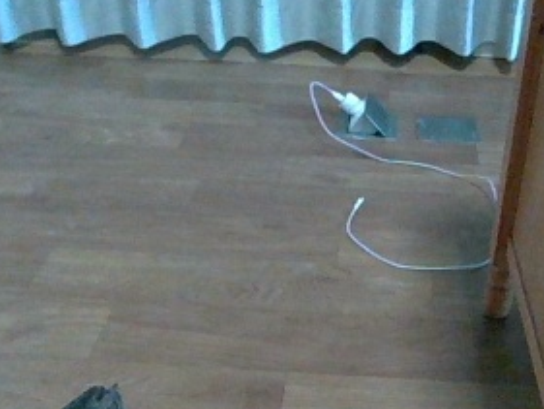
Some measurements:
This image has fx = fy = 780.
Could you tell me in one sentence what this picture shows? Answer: A white cable plugged into a pop-up floor outlet lies across a wood-look floor, with a pale curtain behind it and a piece of wooden furniture on the right.
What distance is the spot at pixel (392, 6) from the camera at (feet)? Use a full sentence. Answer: From where the picture was taken, the spot at pixel (392, 6) is about 6 feet away.
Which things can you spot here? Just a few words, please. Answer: Curtain, floor, white cable, plug, floor outlet, wooden furniture
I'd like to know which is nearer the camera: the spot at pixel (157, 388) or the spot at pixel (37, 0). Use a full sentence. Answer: Between the spot at pixel (157, 388) and the spot at pixel (37, 0), the one more in the foreground is the spot at pixel (157, 388).
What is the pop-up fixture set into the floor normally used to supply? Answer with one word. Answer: Electricity
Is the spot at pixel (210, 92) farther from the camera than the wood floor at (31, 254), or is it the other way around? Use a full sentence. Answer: Of the two, the spot at pixel (210, 92) and the wood floor at (31, 254), the farther is the spot at pixel (210, 92).
